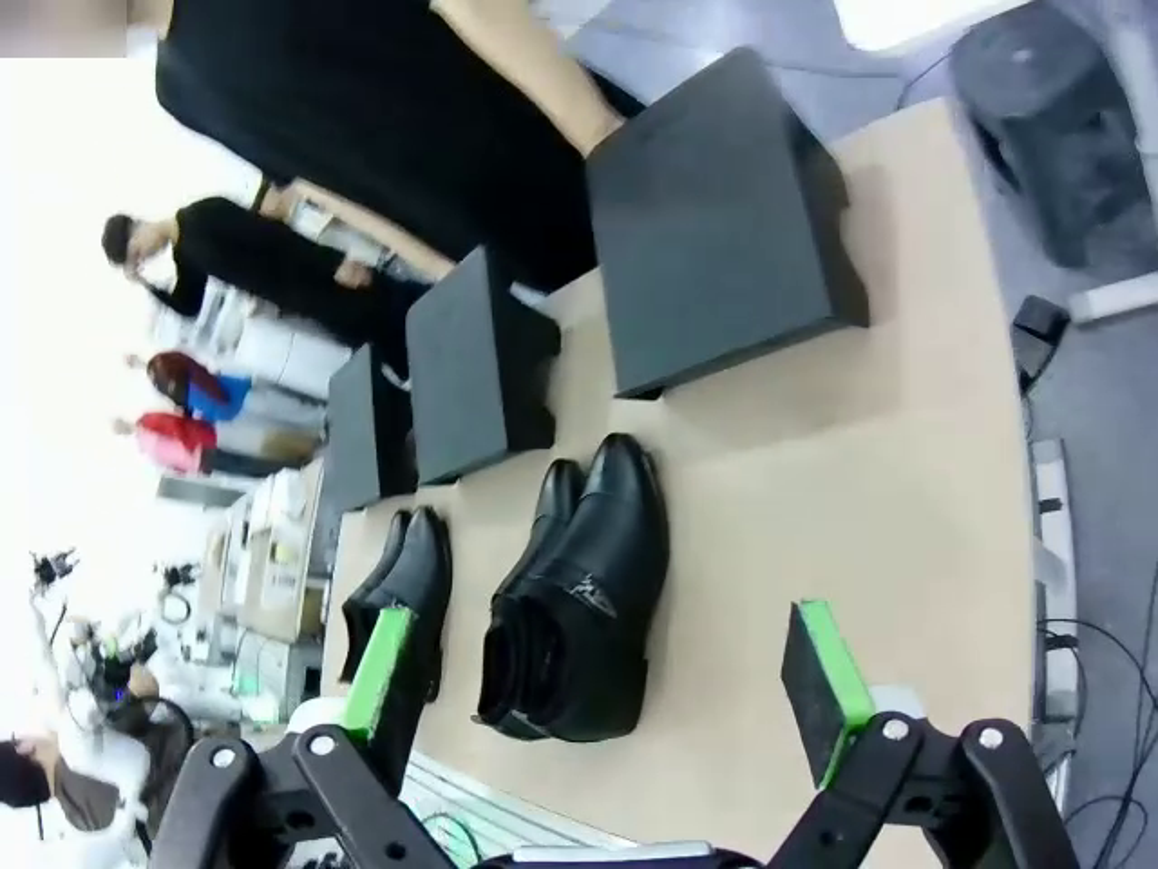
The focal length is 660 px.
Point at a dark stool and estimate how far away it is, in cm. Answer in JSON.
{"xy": [480, 344], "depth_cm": 73.9}
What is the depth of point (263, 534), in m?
2.348
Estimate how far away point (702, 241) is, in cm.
49.2
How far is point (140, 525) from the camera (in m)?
3.793
